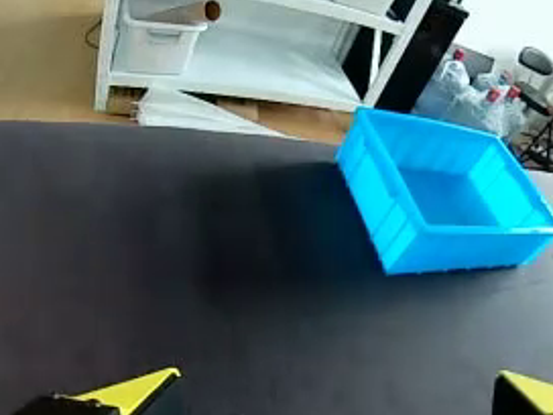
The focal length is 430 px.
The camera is 0.28 m above the table.
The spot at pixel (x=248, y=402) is 0.00 m above the table.
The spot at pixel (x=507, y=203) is 0.03 m above the table.
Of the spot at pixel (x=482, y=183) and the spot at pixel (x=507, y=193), the spot at pixel (x=482, y=183) is lower.
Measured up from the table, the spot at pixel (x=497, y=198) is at 0.03 m.
